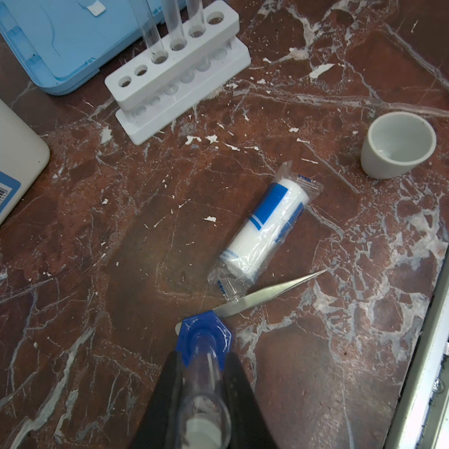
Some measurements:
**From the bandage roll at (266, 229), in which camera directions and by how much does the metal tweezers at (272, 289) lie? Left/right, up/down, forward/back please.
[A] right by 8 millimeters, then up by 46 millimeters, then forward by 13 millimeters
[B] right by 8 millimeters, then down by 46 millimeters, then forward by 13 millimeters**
B

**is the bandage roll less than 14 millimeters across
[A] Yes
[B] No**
B

